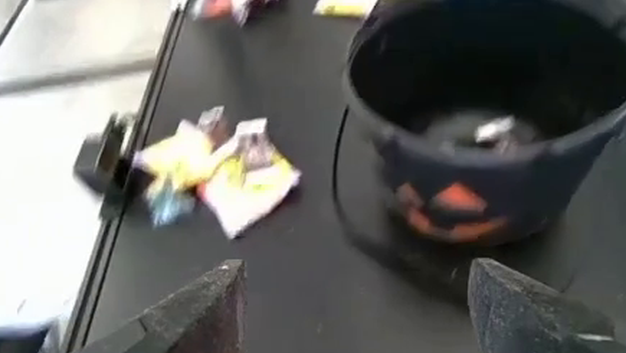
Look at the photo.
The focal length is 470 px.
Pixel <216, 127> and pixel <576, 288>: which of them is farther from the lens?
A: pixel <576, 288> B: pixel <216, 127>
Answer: B
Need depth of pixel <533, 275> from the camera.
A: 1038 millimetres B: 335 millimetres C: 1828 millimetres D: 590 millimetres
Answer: B
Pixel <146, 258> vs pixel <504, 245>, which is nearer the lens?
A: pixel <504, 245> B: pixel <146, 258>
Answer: A
